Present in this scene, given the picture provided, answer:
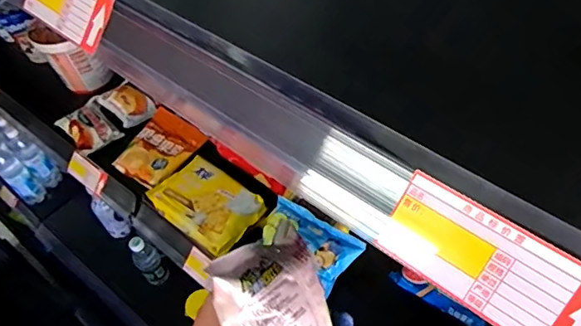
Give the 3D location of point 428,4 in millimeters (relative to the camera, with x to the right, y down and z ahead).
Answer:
(115, -130, 427)

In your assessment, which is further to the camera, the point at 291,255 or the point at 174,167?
the point at 174,167

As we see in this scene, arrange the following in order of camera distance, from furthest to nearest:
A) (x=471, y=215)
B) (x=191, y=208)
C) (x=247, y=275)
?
1. (x=191, y=208)
2. (x=247, y=275)
3. (x=471, y=215)

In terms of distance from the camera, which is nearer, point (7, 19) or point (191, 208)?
point (191, 208)

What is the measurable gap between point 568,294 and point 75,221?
1.478 metres

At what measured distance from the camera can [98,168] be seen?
784 mm

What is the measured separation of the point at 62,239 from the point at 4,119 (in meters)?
0.364

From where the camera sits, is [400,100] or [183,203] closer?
[400,100]

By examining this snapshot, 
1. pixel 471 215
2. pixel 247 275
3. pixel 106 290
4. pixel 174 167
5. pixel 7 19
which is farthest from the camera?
pixel 106 290

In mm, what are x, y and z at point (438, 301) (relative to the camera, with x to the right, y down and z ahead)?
(170, 159, 556)

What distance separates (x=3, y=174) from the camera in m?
1.382

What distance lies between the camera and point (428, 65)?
0.436 metres

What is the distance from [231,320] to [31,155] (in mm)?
1298

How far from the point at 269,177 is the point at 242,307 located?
36.6cm

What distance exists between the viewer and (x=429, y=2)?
0.426 metres

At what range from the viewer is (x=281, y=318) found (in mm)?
337

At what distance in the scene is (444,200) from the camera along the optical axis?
208 mm

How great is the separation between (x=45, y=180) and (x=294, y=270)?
1.354 meters

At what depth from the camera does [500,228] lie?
196mm

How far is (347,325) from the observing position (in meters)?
0.398

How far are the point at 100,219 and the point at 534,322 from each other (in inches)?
50.20

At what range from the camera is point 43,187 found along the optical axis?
1500 millimetres

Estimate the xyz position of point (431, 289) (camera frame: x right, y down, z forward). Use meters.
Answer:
(0.162, 0.145, 0.559)
